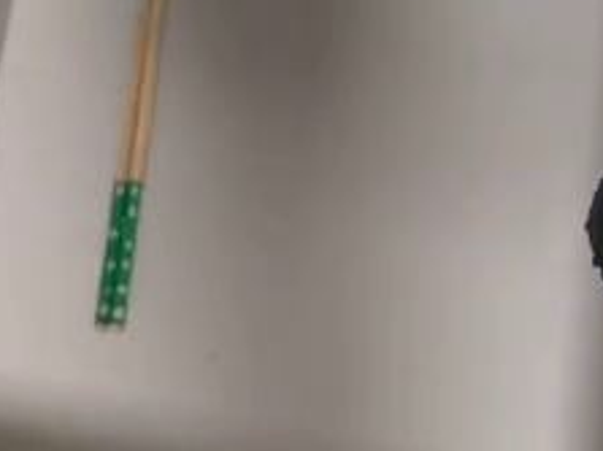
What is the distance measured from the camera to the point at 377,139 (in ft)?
1.312

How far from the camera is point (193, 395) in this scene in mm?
404

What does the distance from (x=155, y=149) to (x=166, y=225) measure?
3.6cm

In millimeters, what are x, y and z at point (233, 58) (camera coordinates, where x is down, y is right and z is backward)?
(-77, -32, -404)

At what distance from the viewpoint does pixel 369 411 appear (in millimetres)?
399

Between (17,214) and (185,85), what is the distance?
3.98 inches

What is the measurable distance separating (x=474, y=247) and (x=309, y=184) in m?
0.077

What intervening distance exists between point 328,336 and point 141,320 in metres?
0.086

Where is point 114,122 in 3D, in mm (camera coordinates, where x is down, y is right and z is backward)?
(-48, -88, -407)

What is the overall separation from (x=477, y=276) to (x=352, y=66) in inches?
4.26

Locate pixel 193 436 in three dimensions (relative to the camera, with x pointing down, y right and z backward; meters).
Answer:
(0.097, -0.051, -0.404)

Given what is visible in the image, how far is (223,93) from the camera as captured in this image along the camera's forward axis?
404mm

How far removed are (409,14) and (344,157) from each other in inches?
2.76

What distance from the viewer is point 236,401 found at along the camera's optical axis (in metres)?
0.403

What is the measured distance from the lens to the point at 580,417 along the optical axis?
0.391m

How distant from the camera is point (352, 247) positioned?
400 millimetres

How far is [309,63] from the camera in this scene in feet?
1.322

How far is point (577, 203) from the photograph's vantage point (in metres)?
0.391
